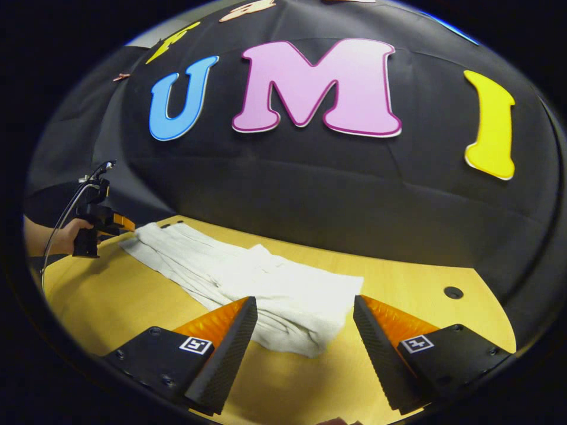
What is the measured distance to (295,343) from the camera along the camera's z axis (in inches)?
7.70

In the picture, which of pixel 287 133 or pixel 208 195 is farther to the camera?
pixel 208 195

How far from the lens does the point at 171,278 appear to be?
32.0 centimetres

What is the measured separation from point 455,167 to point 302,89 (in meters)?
0.37

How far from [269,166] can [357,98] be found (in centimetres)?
26.4

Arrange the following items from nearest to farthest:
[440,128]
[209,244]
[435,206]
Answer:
[440,128] < [435,206] < [209,244]

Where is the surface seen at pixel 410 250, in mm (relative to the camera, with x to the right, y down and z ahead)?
(311, 106, 382)

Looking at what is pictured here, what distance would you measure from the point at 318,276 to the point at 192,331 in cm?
28.7

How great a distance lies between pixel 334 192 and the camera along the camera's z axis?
1.317ft

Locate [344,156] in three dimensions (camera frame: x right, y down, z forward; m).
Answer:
(0.123, -0.132, 0.356)

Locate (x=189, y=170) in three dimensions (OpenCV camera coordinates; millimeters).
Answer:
(-304, -152, 545)

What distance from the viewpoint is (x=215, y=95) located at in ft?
1.28

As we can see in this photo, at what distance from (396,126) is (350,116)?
0.09 meters

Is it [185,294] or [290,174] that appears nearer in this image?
[185,294]

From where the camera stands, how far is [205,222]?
637mm

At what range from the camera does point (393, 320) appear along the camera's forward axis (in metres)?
0.09

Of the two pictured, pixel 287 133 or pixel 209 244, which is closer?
pixel 287 133

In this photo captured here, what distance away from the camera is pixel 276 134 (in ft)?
1.28

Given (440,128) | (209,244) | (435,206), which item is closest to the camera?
(440,128)

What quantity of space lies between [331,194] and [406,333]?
363 mm

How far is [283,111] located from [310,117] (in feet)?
0.21

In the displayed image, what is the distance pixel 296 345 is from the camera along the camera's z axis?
193 millimetres

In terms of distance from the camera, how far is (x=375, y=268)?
0.40m
